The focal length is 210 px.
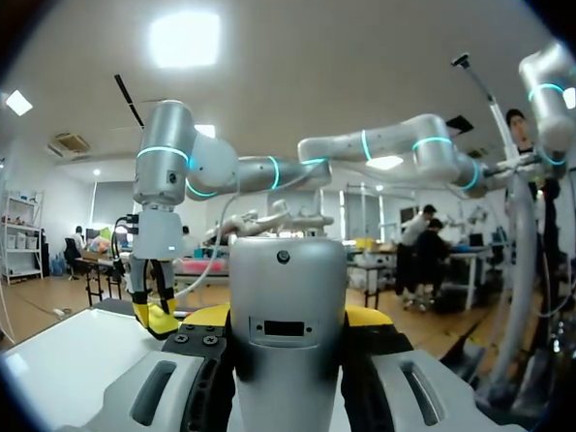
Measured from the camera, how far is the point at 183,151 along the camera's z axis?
11.78 inches

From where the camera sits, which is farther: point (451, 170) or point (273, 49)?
point (273, 49)

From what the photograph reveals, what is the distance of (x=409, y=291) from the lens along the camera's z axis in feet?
8.68

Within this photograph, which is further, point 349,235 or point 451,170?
point 349,235

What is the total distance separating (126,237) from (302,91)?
474.4 centimetres

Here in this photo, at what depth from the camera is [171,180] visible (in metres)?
0.28

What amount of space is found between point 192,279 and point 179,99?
212.9cm

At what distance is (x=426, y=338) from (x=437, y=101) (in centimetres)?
279.1

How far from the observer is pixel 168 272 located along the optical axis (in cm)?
31.6

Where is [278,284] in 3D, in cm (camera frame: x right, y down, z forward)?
(-0.4, 2.5, 7.2)

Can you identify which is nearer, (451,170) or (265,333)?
(265,333)

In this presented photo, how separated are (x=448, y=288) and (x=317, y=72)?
339.5 centimetres

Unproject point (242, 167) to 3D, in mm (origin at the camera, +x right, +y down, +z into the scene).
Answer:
(-111, -119, 481)

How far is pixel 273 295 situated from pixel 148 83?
2.64m

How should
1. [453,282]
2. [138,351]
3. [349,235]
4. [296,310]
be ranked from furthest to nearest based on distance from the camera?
[349,235] → [453,282] → [138,351] → [296,310]

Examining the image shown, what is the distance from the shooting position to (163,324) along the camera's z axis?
0.27 m

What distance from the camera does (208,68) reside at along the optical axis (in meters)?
1.58

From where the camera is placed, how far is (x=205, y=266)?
4.495 feet

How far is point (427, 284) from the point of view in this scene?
2.46 meters

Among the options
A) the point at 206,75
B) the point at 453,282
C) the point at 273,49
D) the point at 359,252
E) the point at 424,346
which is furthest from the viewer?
the point at 359,252

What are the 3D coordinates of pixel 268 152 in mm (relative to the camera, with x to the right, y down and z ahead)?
(-366, -1194, 3728)

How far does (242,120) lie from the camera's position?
265.2 cm

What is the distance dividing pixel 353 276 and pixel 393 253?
36.22 inches
